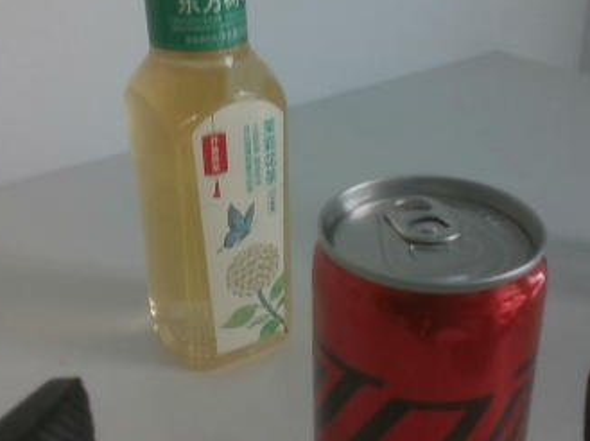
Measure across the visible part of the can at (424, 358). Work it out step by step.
True size ≈ 5.2 cm
Opposite edges: (312, 358), (537, 358)
Size in the image = 537 - 312 = 225 px
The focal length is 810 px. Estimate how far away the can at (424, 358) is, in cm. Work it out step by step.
Depth = focal length · true size / size in the image = 810 · 5.2 / 225 = 18.7 cm
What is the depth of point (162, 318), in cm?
38.2
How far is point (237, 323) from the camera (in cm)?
37.4
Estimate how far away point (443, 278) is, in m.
0.169
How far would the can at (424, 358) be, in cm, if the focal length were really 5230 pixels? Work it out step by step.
Depth = focal length · true size / size in the image = 5230 · 5.2 / 225 = 120.9 cm
